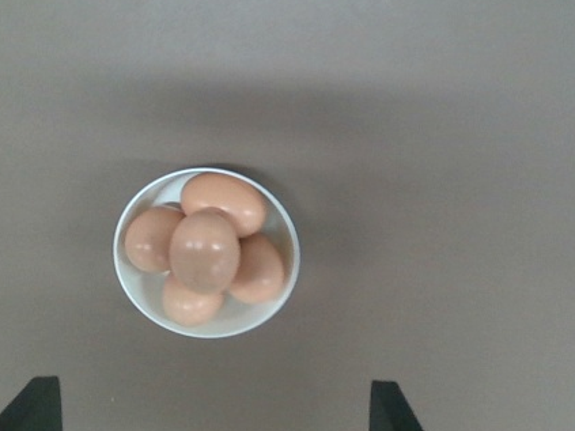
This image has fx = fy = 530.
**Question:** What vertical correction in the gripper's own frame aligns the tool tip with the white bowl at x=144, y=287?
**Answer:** 20 mm down

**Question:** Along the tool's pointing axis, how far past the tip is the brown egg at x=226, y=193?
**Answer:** about 170 mm

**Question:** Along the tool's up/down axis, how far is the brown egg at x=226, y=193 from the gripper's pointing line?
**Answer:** 46 mm up

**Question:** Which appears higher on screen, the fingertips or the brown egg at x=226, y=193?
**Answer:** the brown egg at x=226, y=193

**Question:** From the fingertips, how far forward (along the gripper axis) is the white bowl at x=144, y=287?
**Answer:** about 191 mm

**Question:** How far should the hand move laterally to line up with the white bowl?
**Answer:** 62 mm to the left

